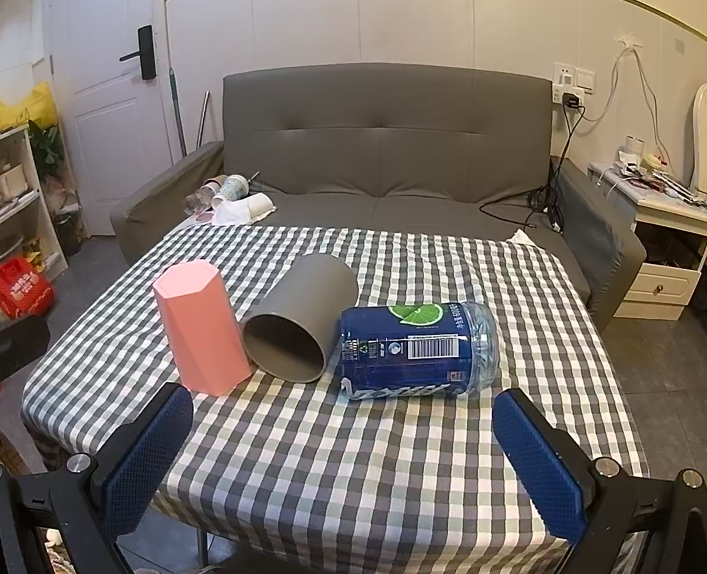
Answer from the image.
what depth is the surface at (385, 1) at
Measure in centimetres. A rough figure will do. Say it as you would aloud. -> Ninety-four centimetres
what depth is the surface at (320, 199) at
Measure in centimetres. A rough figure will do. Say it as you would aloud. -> One hundred fifteen centimetres
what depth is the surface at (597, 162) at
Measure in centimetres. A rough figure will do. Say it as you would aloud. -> One hundred nine centimetres
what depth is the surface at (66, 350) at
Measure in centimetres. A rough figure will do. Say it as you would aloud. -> Thirty centimetres
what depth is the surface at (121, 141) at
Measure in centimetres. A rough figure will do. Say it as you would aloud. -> One hundred thirty-nine centimetres
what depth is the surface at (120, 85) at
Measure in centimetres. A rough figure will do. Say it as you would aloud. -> One hundred twenty-three centimetres
